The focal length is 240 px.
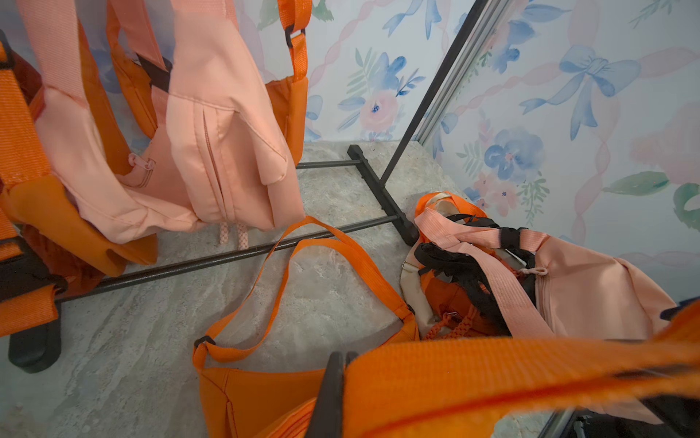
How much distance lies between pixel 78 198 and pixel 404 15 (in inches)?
26.33

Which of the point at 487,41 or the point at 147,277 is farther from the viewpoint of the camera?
the point at 487,41

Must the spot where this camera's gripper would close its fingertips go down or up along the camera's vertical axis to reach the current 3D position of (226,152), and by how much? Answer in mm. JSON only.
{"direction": "up", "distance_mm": 104}

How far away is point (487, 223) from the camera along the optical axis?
57.0 centimetres

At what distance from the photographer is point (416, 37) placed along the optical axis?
2.036 ft

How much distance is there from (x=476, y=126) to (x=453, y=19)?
0.28 m

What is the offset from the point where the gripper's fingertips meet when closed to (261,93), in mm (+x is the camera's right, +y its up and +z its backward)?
(-64, 143, -91)

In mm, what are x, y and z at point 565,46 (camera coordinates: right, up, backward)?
(508, 381, -563)

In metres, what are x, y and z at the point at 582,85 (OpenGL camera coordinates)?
(0.537, 0.290, -0.552)

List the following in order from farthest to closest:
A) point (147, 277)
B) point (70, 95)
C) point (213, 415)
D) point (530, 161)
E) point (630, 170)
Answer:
point (530, 161)
point (630, 170)
point (147, 277)
point (213, 415)
point (70, 95)

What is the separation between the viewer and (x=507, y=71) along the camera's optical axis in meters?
0.67

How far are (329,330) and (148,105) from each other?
39.8cm

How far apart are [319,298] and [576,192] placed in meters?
0.66

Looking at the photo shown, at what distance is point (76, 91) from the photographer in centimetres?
17.1

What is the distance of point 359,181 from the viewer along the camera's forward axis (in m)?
0.62

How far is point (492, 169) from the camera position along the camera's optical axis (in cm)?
74.8

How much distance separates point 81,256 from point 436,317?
0.44m

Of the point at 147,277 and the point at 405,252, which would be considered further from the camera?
the point at 405,252

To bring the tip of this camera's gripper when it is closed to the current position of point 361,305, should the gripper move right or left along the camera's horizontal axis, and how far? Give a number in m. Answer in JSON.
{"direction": "right", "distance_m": 0.028}

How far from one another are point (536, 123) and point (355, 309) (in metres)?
0.65

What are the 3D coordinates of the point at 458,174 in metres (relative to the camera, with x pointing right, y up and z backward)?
(0.392, 0.156, -0.844)

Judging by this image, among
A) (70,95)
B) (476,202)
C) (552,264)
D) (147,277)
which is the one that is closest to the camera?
(70,95)

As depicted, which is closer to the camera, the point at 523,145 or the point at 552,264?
the point at 552,264

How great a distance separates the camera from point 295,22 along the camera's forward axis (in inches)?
9.57

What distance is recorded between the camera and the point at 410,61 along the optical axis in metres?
0.67

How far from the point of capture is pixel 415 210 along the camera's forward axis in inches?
23.07

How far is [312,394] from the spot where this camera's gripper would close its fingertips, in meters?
0.23
